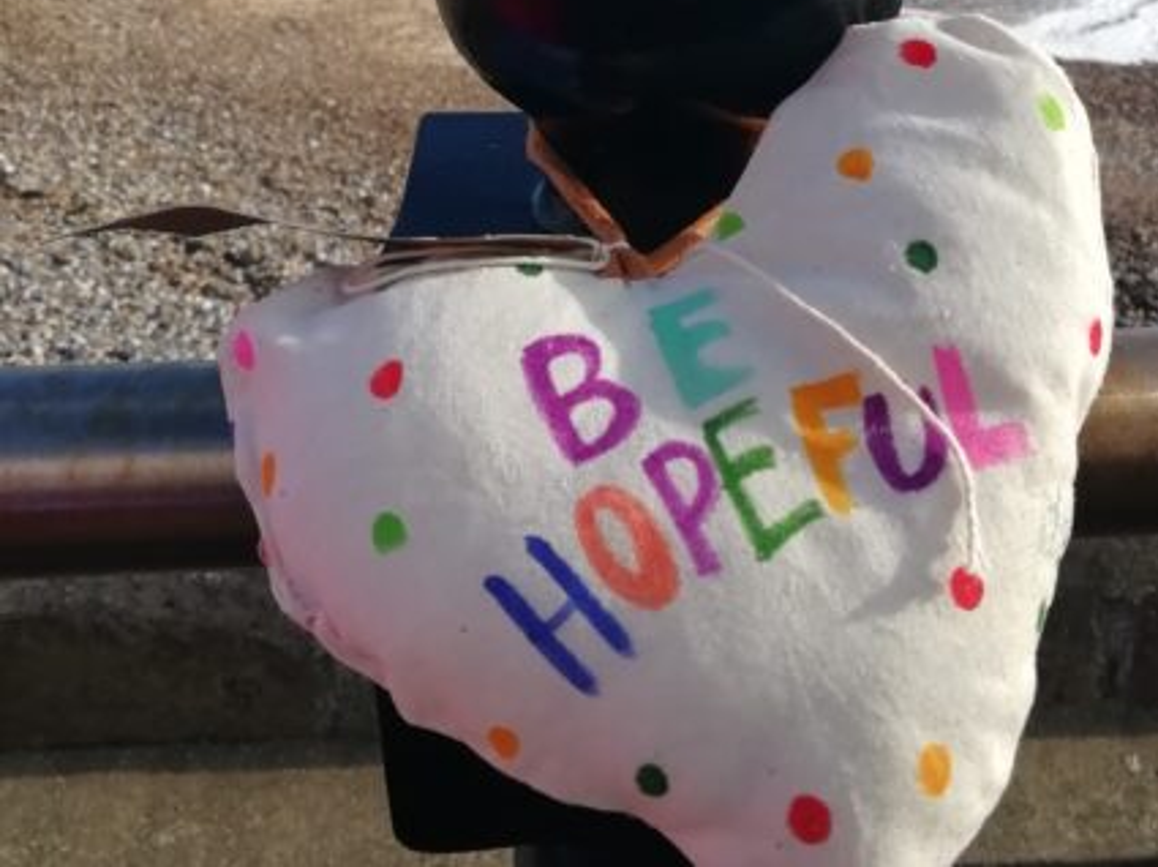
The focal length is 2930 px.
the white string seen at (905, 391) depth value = 66.7 cm
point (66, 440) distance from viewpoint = 80.3 cm
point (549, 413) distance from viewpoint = 65.6 cm
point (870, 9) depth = 71.3 cm
